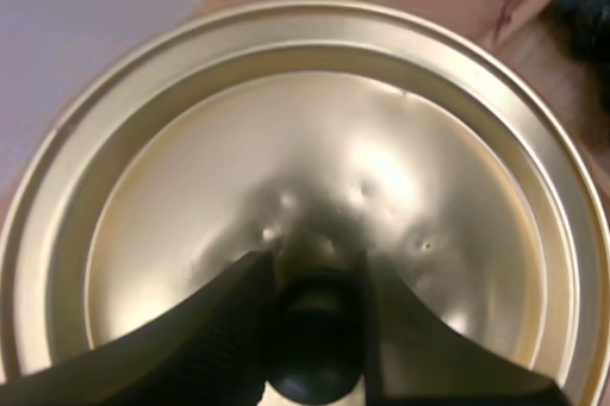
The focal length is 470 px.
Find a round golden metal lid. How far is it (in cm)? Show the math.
Position in the image: (324, 131)
Edges: (24, 179), (605, 221)
Apparent size = sqrt((605 - 24)^2 + (221 - 179)^2) = 583 px
Real size ≈ 17.1 cm
Distance from the camera = focal length * real size / apparent size = 470 * 17.1 / 583 = 13.8 cm
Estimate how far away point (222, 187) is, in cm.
14.3
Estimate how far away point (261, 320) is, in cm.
11.2
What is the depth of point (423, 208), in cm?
14.5
